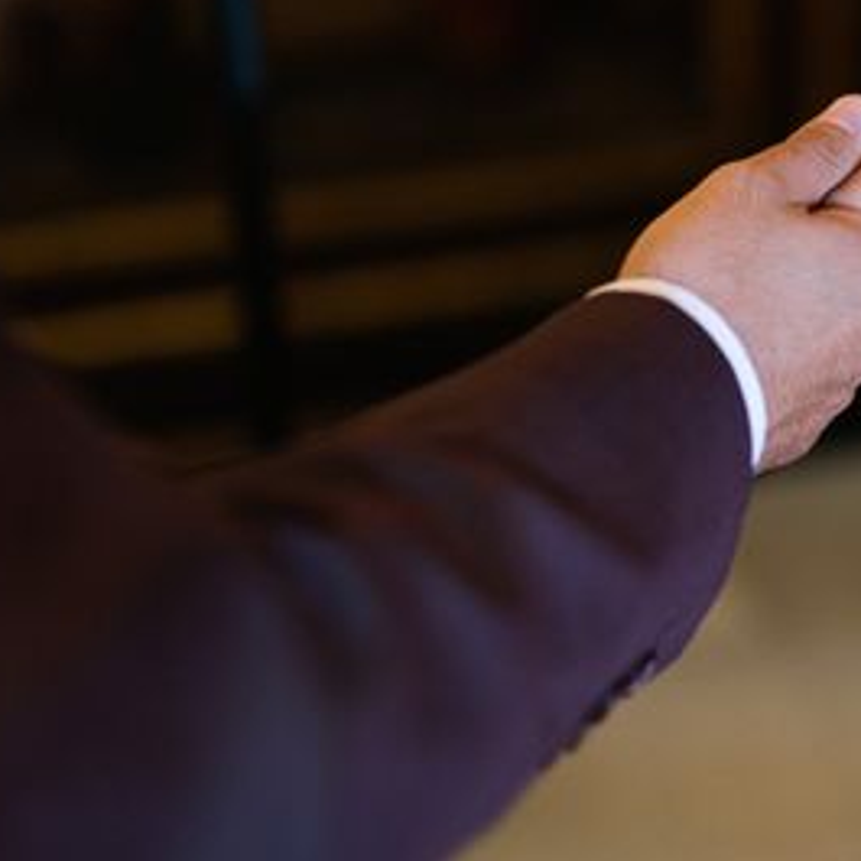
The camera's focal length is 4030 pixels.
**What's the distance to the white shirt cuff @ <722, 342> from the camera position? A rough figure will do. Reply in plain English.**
Looking through the camera, the white shirt cuff @ <722, 342> is about 100 cm away.

